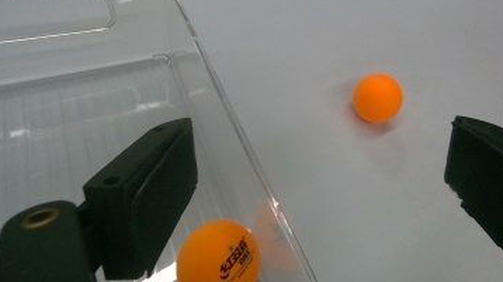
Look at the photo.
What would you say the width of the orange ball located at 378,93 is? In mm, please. 38 mm.
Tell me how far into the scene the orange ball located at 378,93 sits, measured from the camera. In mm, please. 236 mm.
